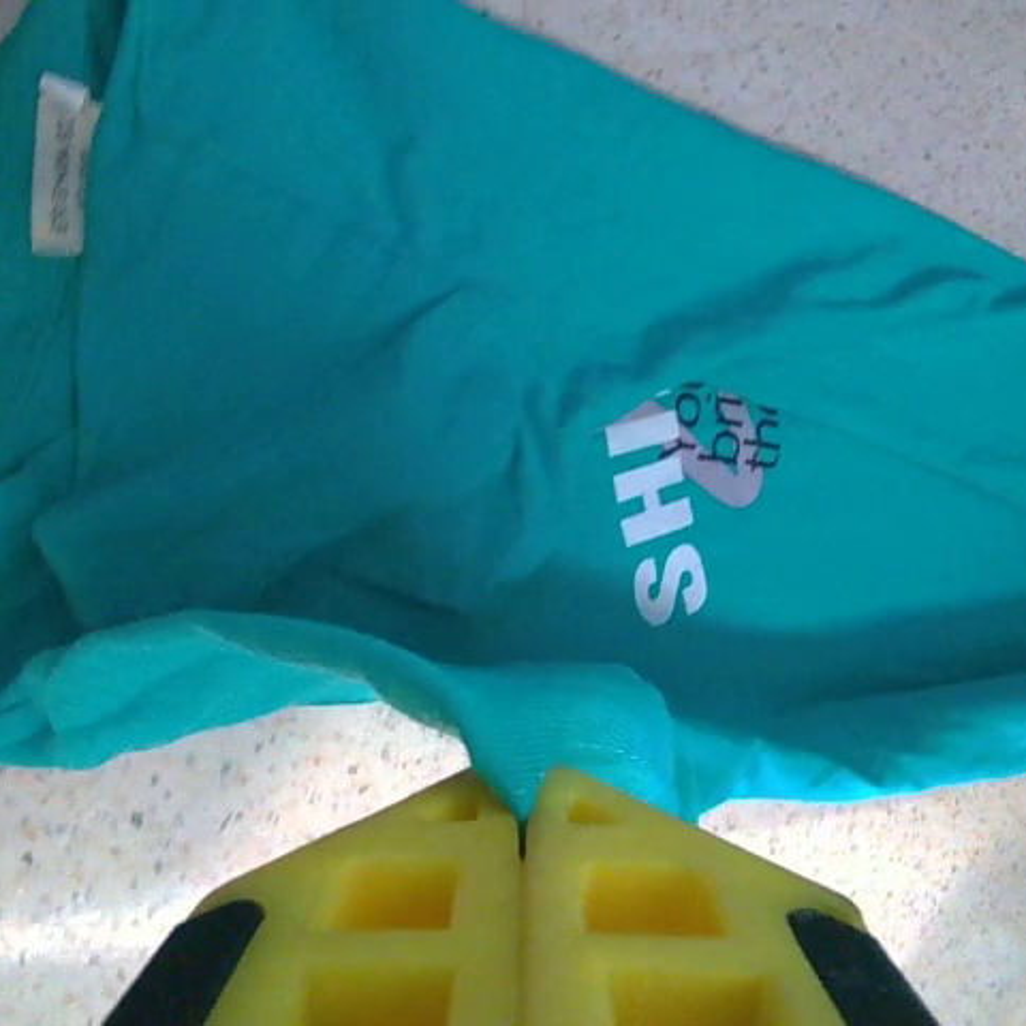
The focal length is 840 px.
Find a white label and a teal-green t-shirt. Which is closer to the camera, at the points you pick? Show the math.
White label: at (67, 112), depth ≈ 21.5 cm
Teal-green t-shirt: at (464, 385), depth ≈ 27.0 cm
Comparison: 21.5 < 27.0
Closer: white label
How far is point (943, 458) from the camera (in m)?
0.377
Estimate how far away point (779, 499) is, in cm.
33.8
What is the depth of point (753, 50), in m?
0.324
